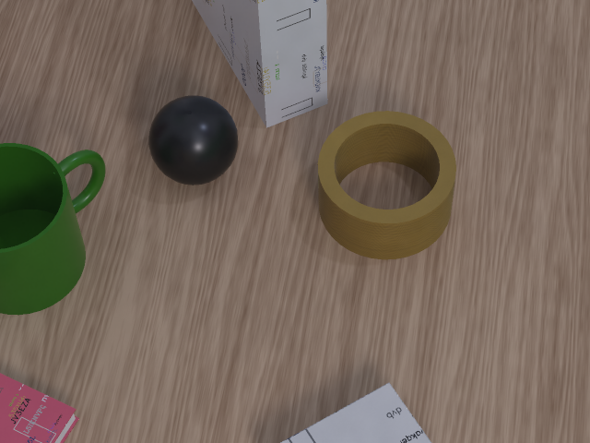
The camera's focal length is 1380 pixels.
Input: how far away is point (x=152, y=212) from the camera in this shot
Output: 1034 mm
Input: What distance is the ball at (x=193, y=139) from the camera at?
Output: 995 mm
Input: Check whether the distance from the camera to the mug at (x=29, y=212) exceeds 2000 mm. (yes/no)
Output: no
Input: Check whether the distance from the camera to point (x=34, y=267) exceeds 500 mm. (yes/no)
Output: yes
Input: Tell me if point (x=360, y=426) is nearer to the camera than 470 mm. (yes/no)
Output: no
